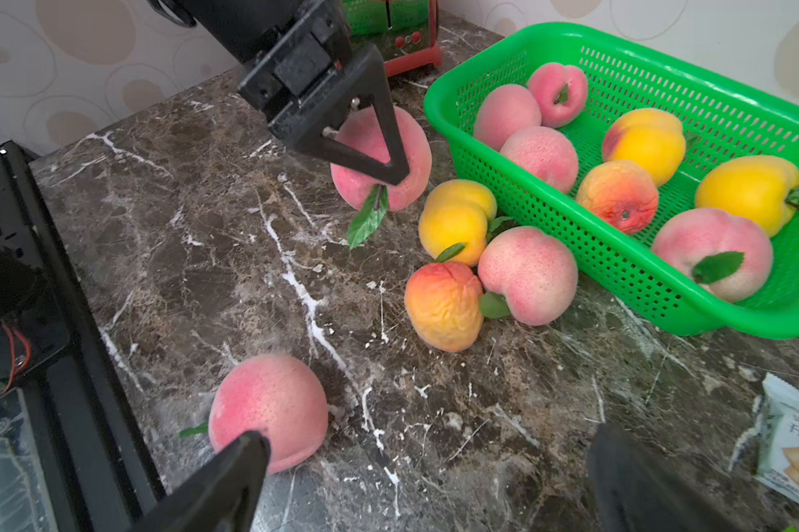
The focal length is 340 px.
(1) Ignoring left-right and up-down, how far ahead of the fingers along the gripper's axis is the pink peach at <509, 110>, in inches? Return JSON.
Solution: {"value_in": 13.7}
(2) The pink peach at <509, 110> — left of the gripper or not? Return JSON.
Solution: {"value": false}
